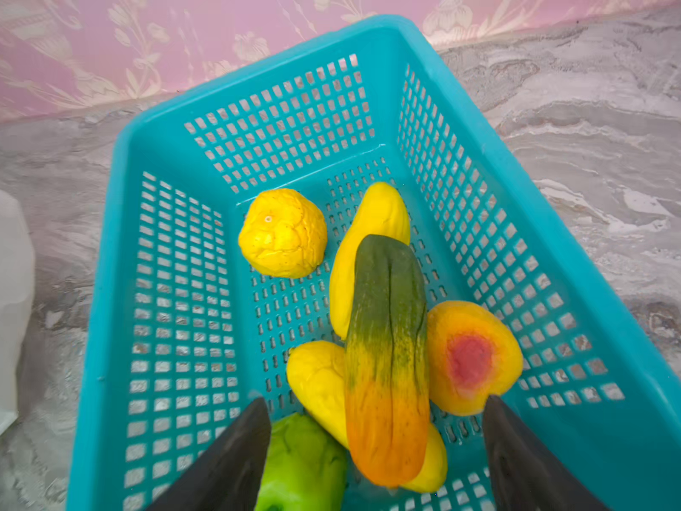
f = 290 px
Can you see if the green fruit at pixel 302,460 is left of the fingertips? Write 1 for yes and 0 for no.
1
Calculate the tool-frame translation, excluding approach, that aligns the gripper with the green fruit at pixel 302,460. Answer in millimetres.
left 40 millimetres, down 86 millimetres
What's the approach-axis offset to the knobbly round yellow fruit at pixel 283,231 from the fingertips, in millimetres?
154 millimetres
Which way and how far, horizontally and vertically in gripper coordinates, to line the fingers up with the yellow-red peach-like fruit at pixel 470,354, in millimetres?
right 61 millimetres, down 45 millimetres
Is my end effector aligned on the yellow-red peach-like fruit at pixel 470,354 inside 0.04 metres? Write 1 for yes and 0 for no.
0
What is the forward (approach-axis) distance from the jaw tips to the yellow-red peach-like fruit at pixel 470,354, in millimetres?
71 millimetres
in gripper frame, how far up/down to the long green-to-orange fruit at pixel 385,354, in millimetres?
down 32 millimetres
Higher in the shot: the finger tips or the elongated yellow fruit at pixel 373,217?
the elongated yellow fruit at pixel 373,217
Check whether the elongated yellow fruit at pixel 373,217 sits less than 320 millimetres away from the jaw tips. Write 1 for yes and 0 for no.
1
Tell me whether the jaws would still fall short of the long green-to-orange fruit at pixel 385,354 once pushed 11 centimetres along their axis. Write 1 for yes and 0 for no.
0
